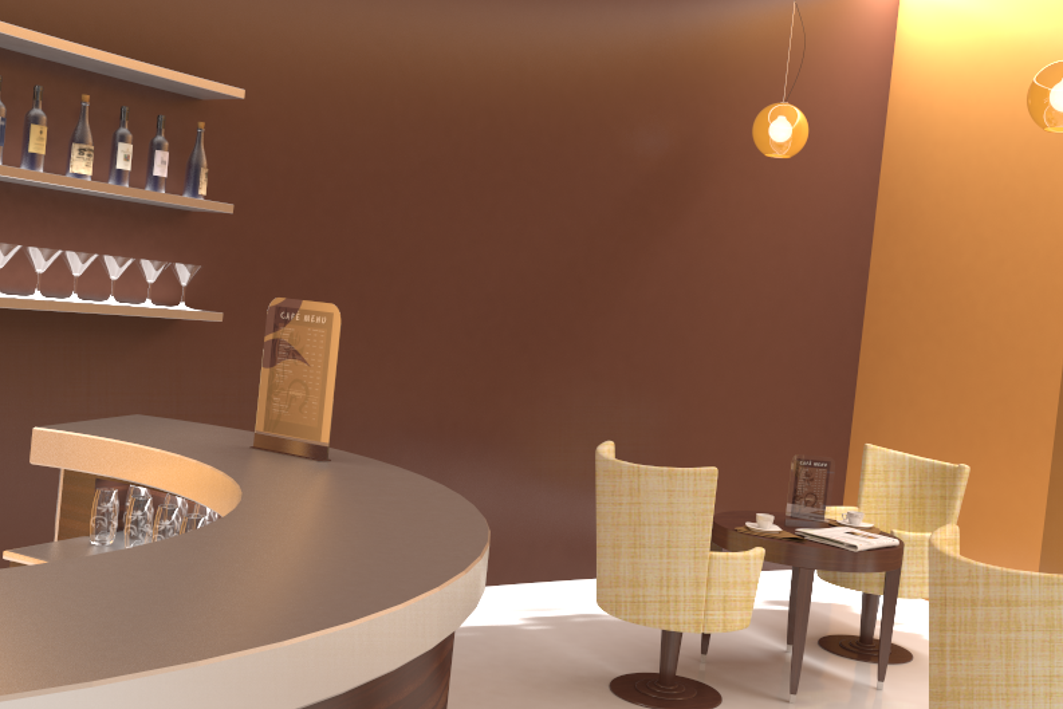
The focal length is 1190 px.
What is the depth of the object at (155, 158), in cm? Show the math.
Endpoints: (161, 114), (153, 191)
Physical span ≈ 28.9 cm
Span in pixels = √((161 - 153)² + (191 - 114)²) = 77 px
Distance = focal length · physical span / span in pixels = 1190 · 28.9 / 77 = 446.6 cm
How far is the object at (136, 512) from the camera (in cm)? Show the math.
Endpoints: (141, 485), (136, 540)
Physical span ≈ 14.9 cm
Span in pixels = √((141 - 136)² + (540 - 485)²) = 55 px
Distance = focal length · physical span / span in pixels = 1190 · 14.9 / 55 = 322.4 cm
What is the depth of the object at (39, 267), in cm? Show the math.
Endpoints: (37, 247), (37, 299)
Physical span ≈ 17.9 cm
Span in pixels = 299 - 247 = 52 px
Distance = focal length · physical span / span in pixels = 1190 · 17.9 / 52 = 409.6 cm
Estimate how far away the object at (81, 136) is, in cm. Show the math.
Endpoints: (87, 94), (77, 178)
Physical span ≈ 29.6 cm
Span in pixels = √((87 - 77)² + (178 - 94)²) = 85 px
Distance = focal length · physical span / span in pixels = 1190 · 29.6 / 85 = 414.4 cm
